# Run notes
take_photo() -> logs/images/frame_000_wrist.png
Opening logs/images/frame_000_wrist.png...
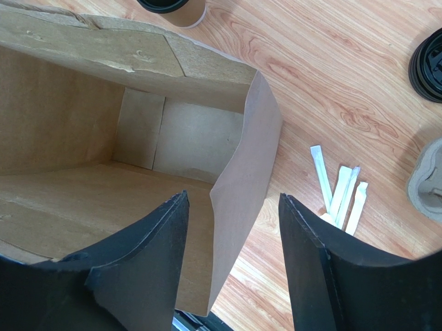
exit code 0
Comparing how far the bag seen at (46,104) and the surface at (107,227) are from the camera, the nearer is the surface at (107,227).
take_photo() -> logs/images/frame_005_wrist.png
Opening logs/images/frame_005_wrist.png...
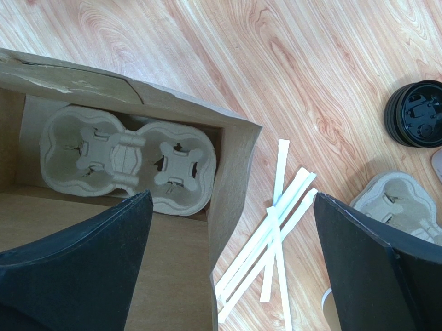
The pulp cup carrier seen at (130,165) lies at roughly 37.3cm from the camera.
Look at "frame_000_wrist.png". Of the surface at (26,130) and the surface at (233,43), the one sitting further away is the surface at (233,43).
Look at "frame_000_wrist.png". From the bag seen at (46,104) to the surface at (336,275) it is 37.2cm.
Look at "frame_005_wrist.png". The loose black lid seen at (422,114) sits 39.6cm from the camera.
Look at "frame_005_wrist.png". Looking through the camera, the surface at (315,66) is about 41.6cm away.
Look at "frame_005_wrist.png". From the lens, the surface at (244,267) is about 42.9cm away.
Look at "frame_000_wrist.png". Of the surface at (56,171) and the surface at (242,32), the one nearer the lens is the surface at (56,171).
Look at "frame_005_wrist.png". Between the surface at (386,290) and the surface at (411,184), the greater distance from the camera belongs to the surface at (411,184).
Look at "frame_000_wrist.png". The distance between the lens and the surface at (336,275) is 6.3cm.
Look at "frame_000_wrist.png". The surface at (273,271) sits 44.4cm from the camera.
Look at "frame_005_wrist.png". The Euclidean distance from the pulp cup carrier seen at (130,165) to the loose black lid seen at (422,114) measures 39.9cm.
